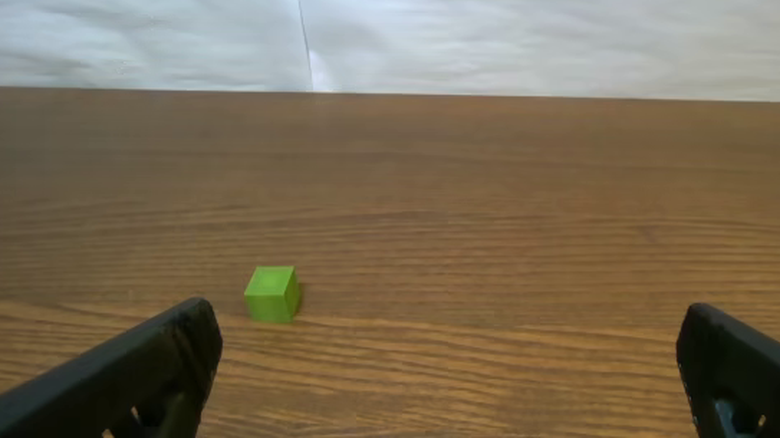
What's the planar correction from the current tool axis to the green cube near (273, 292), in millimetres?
You'd move 116 millimetres left and 134 millimetres down.
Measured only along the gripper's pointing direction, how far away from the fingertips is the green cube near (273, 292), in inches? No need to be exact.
6 inches from the fingertips.
